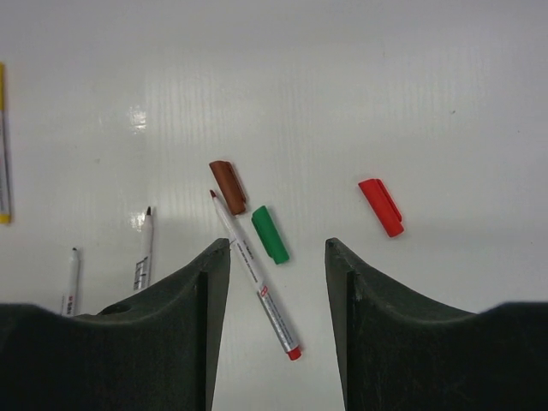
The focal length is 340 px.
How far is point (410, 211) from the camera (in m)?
0.224
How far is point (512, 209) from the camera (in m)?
0.212
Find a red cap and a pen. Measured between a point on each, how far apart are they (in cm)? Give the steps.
Red cap: at (373, 188), depth: about 22.2 cm
Pen: at (280, 324), depth: about 23.5 cm
Difference across the image: about 11.3 cm
Depth difference = 23.5 - 22.2 = 1.3 cm
Total distance = sqrt(difference across the image^2 + depth difference^2) = sqrt(11.3^2 + 1.3^2) = 11.4 cm
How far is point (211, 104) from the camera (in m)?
0.253
